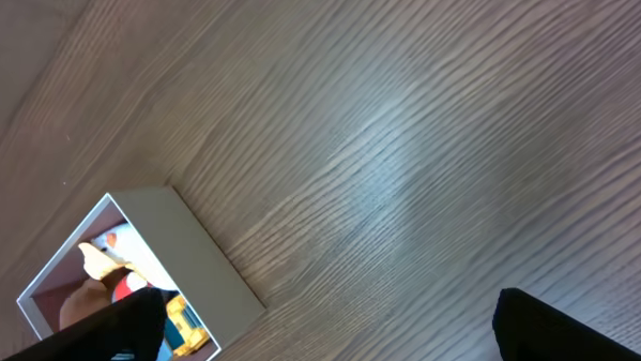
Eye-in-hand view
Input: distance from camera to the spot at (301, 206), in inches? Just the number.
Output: 15.0
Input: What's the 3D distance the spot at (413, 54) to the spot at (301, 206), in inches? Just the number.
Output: 7.6
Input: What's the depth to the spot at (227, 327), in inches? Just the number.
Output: 13.6
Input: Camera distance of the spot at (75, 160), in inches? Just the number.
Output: 18.9
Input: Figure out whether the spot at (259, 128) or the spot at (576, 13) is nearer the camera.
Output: spot at (576, 13)
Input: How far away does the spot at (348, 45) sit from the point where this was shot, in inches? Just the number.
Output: 14.1
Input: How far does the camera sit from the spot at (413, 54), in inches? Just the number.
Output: 13.3
